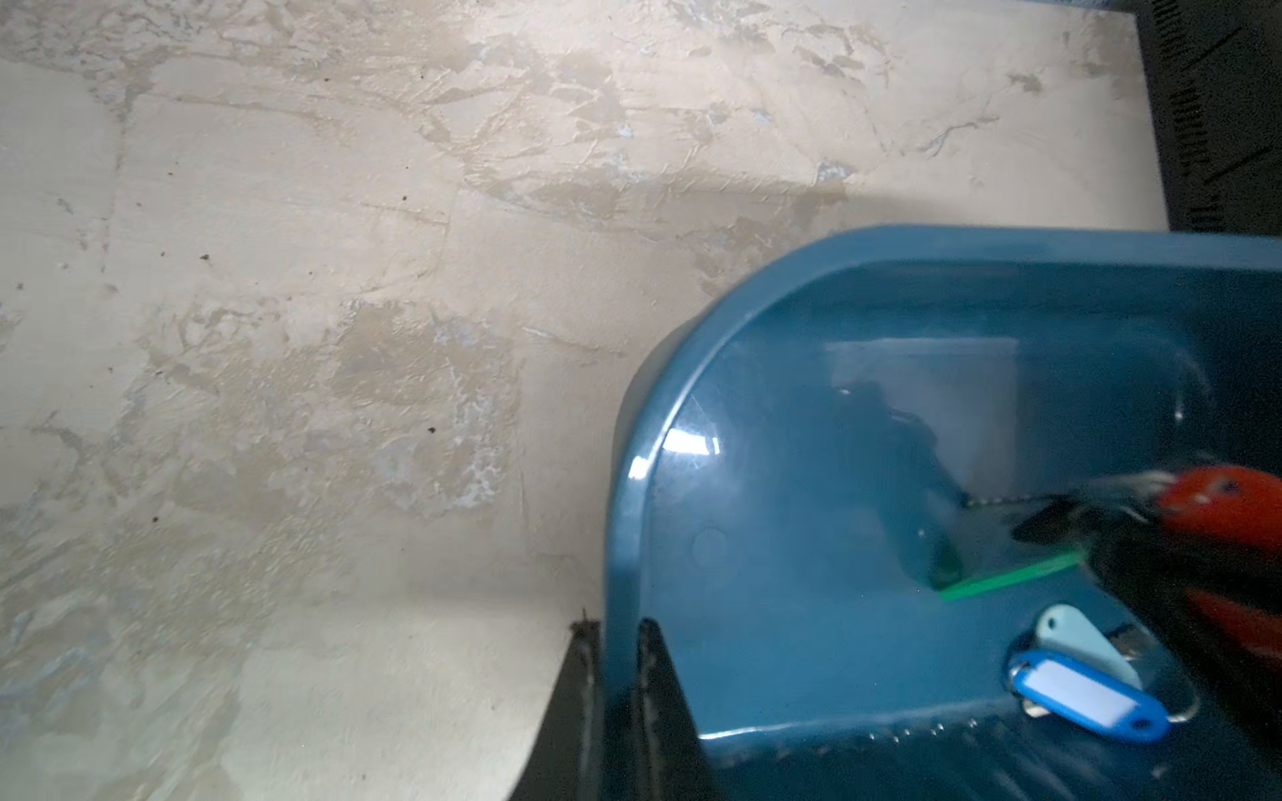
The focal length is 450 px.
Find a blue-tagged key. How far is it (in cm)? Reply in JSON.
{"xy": [1052, 679], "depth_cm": 15.5}
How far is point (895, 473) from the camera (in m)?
0.153
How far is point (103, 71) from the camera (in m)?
0.199
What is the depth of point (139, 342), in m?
0.168
